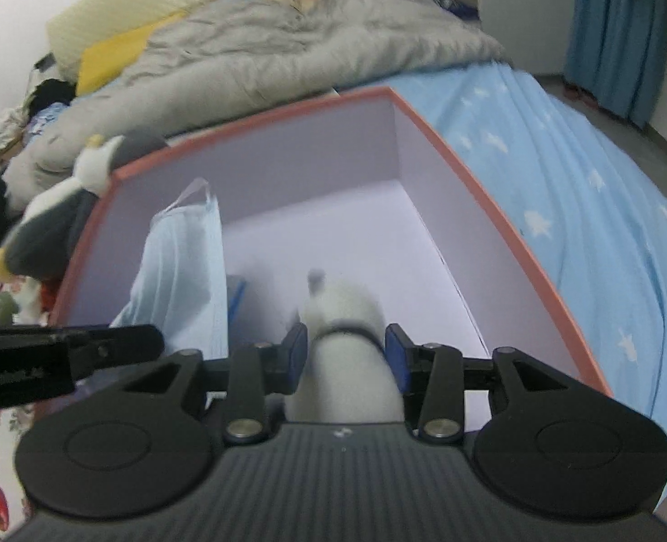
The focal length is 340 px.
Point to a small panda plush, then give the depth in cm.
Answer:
(346, 329), 14.3 cm

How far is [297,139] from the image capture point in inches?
12.61

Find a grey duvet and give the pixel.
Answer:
(294,47)

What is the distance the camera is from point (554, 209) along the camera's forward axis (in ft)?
1.01

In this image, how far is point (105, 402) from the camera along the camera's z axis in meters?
0.06

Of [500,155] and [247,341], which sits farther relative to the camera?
[500,155]

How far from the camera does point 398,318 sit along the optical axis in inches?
10.75

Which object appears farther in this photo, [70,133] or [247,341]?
[70,133]

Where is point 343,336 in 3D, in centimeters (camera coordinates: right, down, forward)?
(0.4, 2.8, 14.1)

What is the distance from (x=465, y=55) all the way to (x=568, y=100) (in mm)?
1524

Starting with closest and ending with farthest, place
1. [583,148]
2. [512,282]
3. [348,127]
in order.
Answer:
[512,282], [348,127], [583,148]

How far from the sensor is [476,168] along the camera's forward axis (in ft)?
1.22

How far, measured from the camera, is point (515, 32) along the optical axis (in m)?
1.26

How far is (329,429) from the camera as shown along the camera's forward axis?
0.06 meters

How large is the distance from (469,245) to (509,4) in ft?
5.82

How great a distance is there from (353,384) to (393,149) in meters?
0.29

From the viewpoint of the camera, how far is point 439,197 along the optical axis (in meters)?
0.26

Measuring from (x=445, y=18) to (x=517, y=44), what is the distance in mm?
1125

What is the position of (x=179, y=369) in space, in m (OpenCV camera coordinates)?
(-0.044, 0.028, 0.086)
